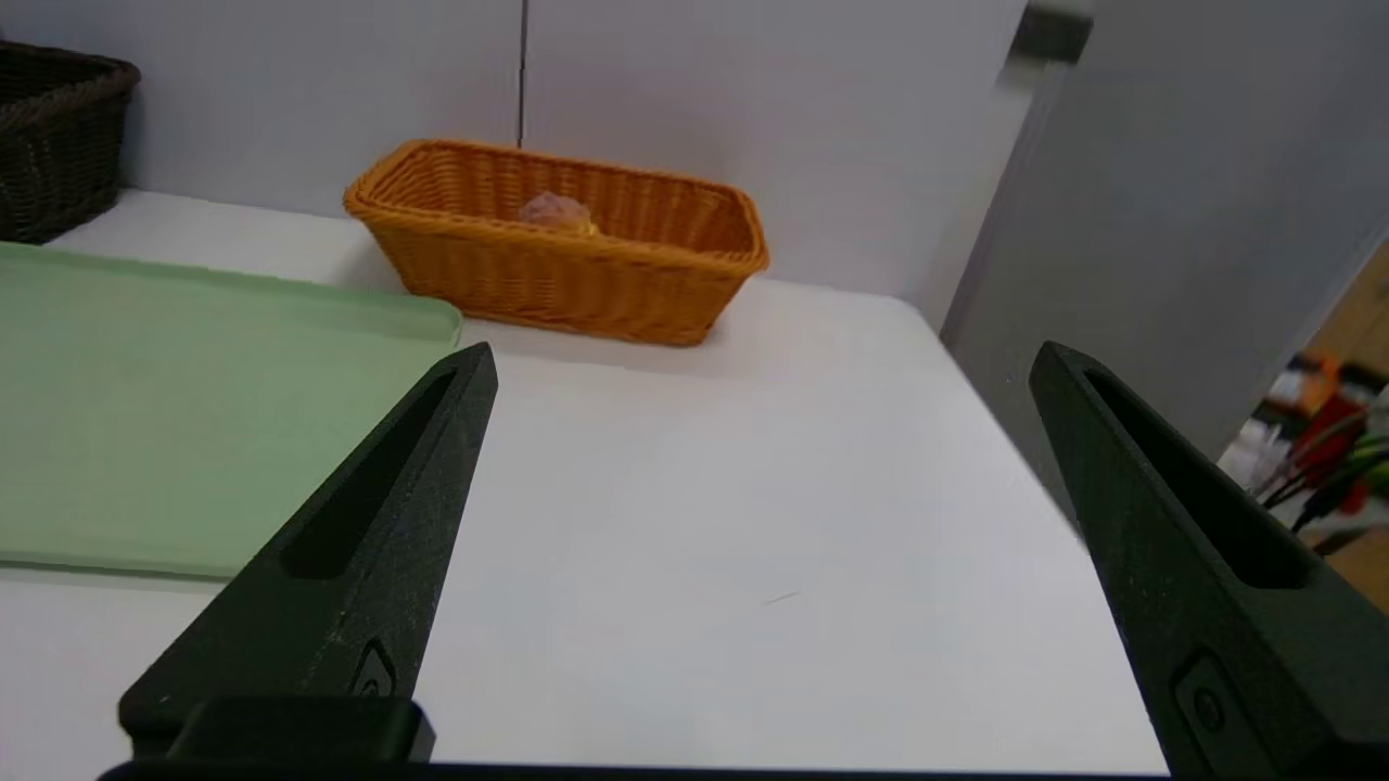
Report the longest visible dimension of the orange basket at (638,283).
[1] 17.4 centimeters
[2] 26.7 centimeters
2
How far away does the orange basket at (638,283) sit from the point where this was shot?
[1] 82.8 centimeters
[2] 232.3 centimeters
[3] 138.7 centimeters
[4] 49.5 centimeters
4
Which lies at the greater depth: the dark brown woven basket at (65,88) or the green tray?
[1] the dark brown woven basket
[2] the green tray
1
